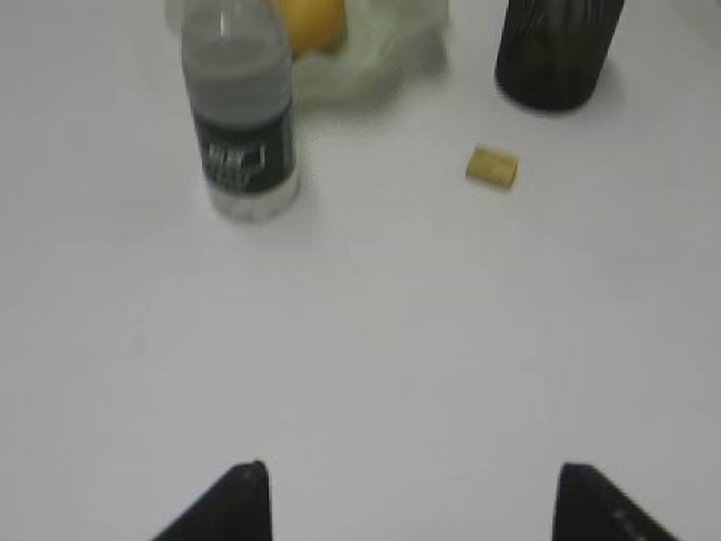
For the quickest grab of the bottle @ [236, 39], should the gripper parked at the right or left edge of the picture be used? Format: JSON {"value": "left"}
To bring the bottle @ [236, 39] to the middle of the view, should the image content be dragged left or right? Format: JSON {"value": "right"}
